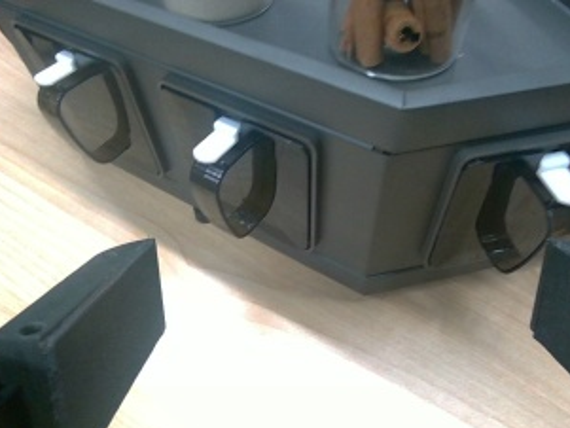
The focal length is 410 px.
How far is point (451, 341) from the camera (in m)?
0.20
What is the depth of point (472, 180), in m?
0.15
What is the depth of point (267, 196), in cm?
18.6
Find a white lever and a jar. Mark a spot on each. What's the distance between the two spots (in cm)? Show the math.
White lever: pixel (559, 178), depth ~ 14.8 cm
Jar: pixel (394, 36), depth ~ 14.5 cm
Difference in the image plane ~ 7.8 cm
Depth difference = 14.8 - 14.5 = 0.3 cm
Distance = sqrt(difference in the image plane**2 + depth difference**2) = sqrt(7.8**2 + 0.3**2) = 7.8 cm
